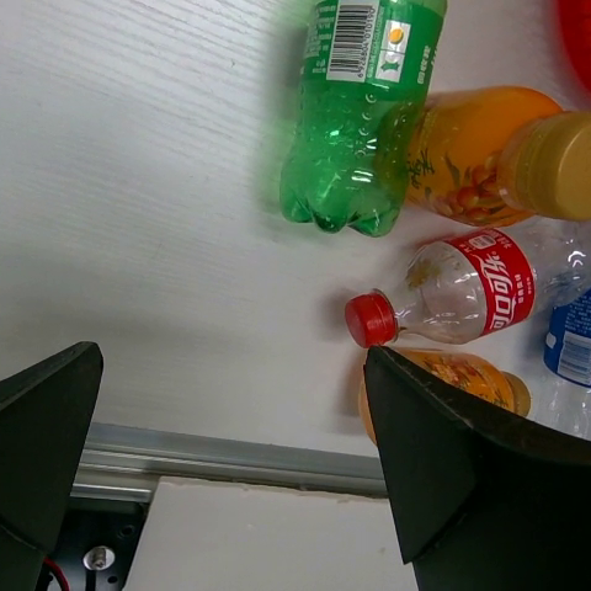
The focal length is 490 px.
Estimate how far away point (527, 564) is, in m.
0.067
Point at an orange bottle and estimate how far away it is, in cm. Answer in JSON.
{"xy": [499, 156], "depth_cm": 19.7}
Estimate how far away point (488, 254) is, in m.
0.259
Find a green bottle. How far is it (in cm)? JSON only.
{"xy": [371, 48], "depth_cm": 19.7}
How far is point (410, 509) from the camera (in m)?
0.108
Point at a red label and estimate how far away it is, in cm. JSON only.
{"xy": [499, 261], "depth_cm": 25.7}
